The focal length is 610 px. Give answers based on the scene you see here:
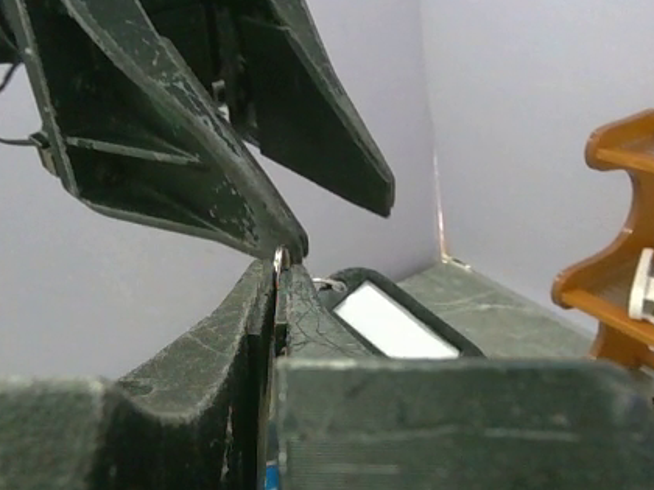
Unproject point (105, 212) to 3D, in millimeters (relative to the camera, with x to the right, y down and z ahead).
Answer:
(-70, -10, 191)

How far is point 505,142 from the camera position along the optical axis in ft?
2.709

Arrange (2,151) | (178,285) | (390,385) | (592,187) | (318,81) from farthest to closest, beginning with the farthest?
(178,285)
(592,187)
(2,151)
(318,81)
(390,385)

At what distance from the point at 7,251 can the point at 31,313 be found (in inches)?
3.38

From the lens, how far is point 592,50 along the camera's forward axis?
660mm

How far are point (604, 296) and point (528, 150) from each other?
0.864 ft

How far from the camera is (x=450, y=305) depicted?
35.13 inches

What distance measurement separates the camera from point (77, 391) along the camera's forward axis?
1.32 inches

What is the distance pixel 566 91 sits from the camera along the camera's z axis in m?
0.711

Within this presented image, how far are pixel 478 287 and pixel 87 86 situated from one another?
0.818 m

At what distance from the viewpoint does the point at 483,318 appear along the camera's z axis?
0.858 metres

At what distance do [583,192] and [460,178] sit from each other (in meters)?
0.225

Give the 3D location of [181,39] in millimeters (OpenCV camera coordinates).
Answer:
(-47, -66, 192)

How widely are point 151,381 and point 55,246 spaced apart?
0.711 metres

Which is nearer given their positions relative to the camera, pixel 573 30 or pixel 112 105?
pixel 112 105

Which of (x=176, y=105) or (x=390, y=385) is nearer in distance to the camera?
(x=390, y=385)

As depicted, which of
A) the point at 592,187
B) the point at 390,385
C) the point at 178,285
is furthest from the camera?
the point at 178,285

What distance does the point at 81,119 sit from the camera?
0.584ft

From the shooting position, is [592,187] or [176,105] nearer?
[176,105]

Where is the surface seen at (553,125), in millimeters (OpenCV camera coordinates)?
(275, -146, 745)

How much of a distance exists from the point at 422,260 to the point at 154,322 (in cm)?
45.3

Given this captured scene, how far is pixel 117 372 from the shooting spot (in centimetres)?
81.6

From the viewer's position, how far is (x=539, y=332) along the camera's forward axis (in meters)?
0.813
